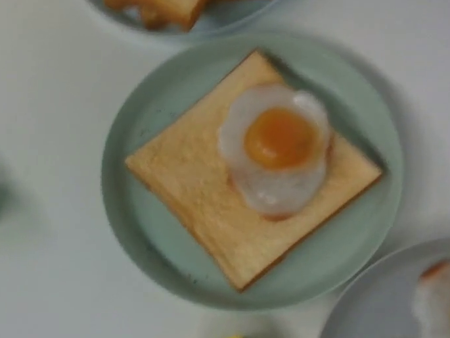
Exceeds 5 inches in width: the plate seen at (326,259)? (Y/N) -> Y
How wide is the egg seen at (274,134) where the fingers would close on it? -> Roughly 2.6 inches
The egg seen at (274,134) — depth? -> Roughly 14.3 inches
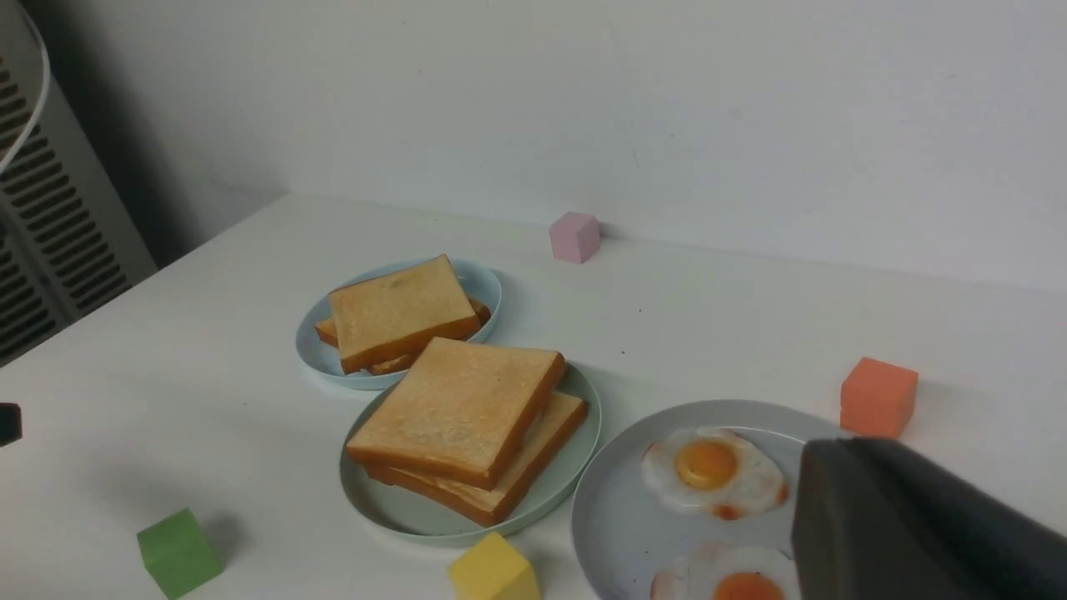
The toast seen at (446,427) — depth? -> Roughly 19.7 inches
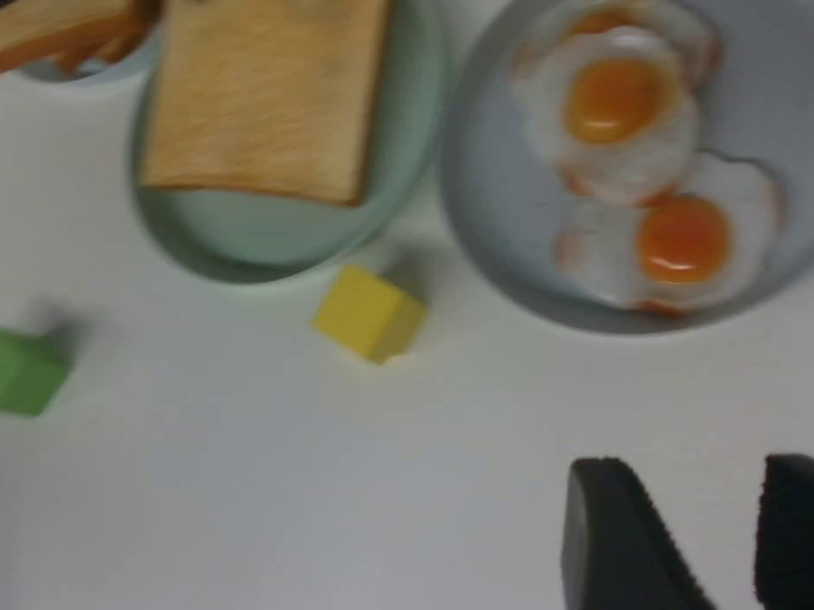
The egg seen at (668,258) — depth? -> Roughly 12.9 inches
